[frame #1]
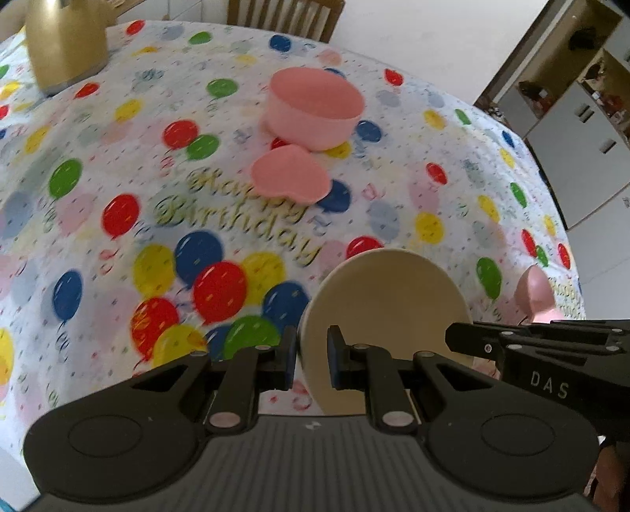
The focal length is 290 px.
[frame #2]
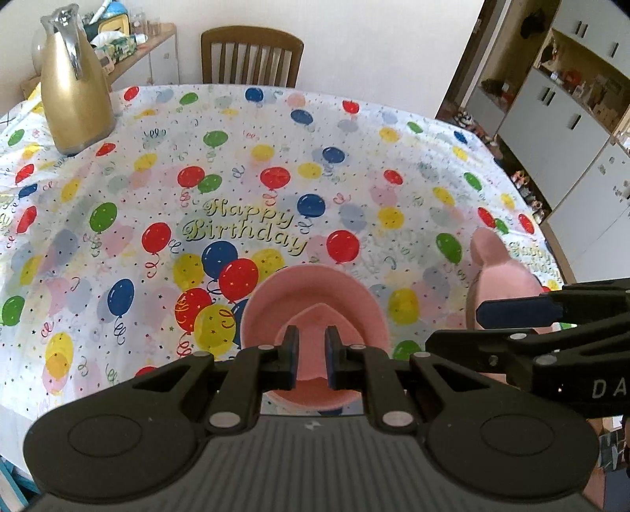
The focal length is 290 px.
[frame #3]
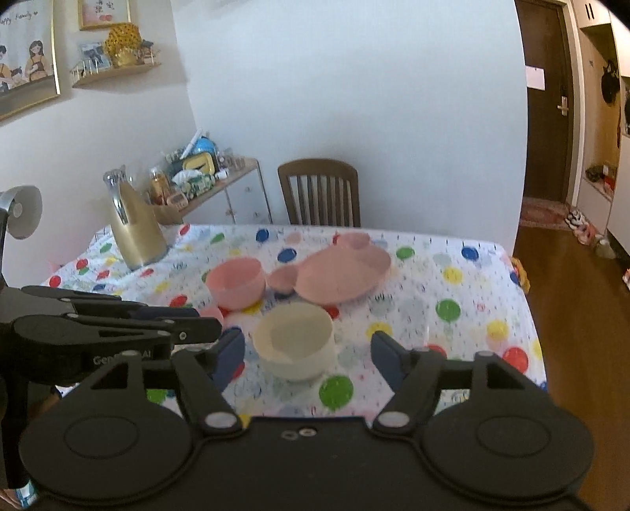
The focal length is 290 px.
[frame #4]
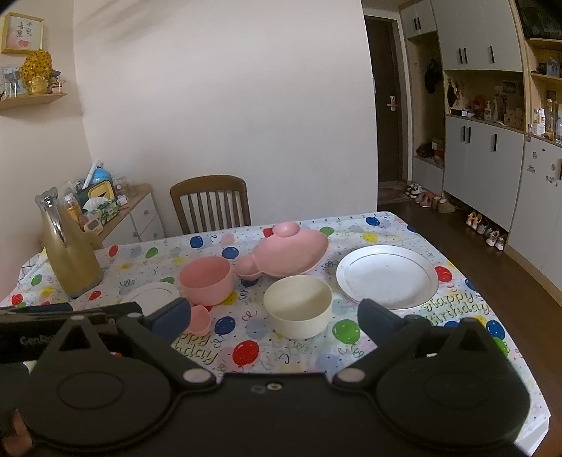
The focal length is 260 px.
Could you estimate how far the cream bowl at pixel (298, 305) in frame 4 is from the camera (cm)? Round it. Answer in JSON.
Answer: {"value_cm": 46}
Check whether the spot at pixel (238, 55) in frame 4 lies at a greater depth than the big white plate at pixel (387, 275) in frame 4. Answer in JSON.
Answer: {"value": true}
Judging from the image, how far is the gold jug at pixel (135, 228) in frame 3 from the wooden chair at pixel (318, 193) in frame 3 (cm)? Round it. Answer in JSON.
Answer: {"value_cm": 91}
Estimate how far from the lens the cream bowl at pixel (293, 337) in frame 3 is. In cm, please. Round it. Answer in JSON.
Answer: {"value_cm": 44}
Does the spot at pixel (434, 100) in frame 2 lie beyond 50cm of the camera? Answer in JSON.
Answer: {"value": true}
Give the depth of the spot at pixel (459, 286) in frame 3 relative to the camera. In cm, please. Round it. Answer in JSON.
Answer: {"value_cm": 49}
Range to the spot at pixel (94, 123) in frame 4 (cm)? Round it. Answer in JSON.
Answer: {"value_cm": 112}
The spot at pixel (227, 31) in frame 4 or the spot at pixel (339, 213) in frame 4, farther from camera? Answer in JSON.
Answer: {"value": "spot at pixel (339, 213) in frame 4"}
